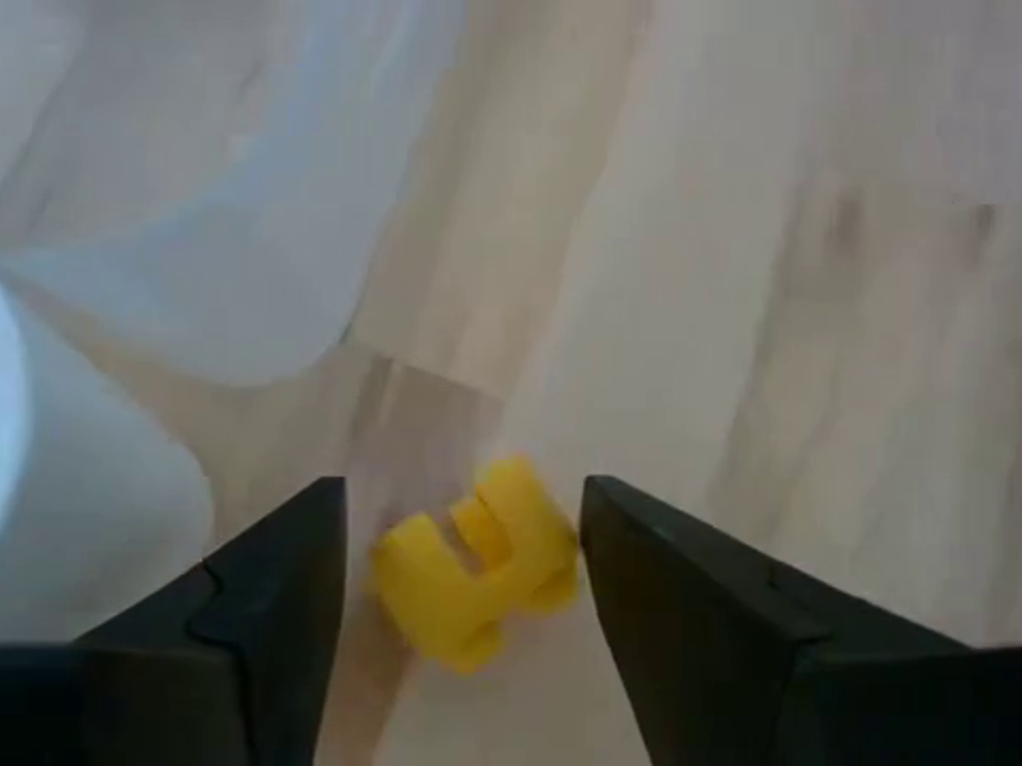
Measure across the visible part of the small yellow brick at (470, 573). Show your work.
Real size ≈ 3.7 cm
Opposite edges: (392, 625), (561, 513)
Size in pixels = sqrt((561 - 392)^2 + (625 - 513)^2) = 203 px
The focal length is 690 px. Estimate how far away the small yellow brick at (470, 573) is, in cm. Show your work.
Distance from the camera = focal length * real size / size in pixels = 690 * 3.7 / 203 = 12.6 cm
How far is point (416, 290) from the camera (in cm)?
15.0
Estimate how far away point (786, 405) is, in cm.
14.0
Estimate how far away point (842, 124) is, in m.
0.15
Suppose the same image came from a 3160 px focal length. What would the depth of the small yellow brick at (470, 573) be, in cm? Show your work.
Distance from the camera = focal length * real size / size in pixels = 3160 * 3.7 / 203 = 57.6 cm
